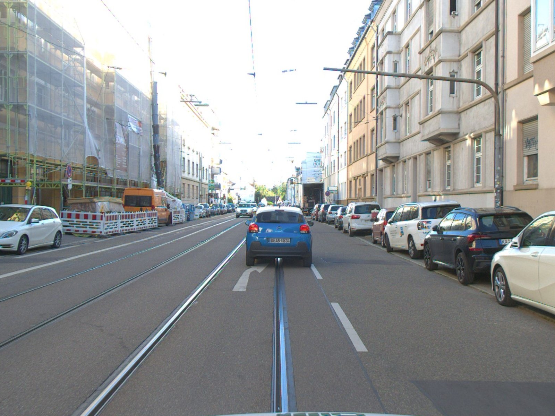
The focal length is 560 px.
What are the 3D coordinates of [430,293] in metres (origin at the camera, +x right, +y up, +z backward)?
(2.84, -1.51, -10.31)

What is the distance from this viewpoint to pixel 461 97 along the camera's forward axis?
2361cm

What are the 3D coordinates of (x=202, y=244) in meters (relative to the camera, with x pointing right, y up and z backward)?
(-3.01, -1.40, -22.41)

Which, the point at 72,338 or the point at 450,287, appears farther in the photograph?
the point at 450,287

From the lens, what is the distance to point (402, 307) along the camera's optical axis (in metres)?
8.78

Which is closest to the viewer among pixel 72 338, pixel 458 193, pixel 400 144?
pixel 72 338

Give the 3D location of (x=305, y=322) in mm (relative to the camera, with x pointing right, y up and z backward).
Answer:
(372, -1460, -7461)

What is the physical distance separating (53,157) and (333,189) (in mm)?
48214

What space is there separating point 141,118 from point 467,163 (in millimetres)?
27156

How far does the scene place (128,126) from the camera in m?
38.9

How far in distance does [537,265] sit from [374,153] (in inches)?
1465

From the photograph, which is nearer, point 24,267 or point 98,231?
point 24,267

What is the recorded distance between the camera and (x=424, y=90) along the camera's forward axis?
2629 centimetres

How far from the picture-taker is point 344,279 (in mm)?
11945

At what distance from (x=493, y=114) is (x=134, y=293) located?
1534 cm

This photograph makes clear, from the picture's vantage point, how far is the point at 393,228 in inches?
755

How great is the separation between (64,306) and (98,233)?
745 inches

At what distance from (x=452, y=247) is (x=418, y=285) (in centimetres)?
120

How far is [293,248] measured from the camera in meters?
13.5

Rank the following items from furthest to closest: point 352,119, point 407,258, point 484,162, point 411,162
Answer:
point 352,119 → point 411,162 → point 484,162 → point 407,258

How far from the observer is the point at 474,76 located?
22.2 metres

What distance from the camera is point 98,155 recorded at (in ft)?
108
